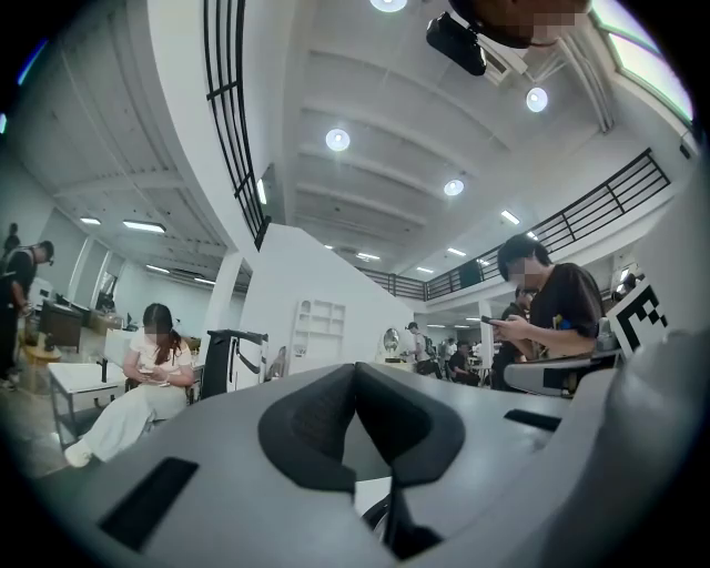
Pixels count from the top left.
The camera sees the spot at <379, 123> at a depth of 332.1 cm.
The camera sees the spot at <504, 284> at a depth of 331.1 cm.
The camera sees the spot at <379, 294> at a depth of 407.4 cm.
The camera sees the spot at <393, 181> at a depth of 511.7 cm.
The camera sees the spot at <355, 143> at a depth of 403.9 cm.
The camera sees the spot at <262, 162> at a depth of 299.4 cm.
